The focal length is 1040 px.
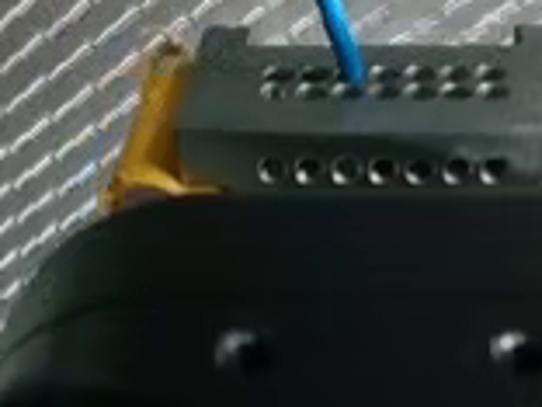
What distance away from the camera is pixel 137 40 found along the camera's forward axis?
17.70 inches

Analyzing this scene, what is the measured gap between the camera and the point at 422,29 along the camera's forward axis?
0.428 meters

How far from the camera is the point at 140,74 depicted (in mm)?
458

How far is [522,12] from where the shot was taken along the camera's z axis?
0.417 meters

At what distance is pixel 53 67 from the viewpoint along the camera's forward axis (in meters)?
0.463

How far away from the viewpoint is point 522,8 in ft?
1.366

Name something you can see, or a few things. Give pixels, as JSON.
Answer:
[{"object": "connector", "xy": [359, 144]}]

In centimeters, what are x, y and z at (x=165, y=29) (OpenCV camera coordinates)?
(-4.4, -7.2, 44.5)

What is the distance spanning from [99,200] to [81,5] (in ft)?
0.318

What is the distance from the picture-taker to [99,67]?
1.509ft

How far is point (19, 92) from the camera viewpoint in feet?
1.550

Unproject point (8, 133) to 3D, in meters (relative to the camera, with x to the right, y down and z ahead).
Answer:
(-0.118, -0.031, 0.486)

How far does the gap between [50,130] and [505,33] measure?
0.206 meters
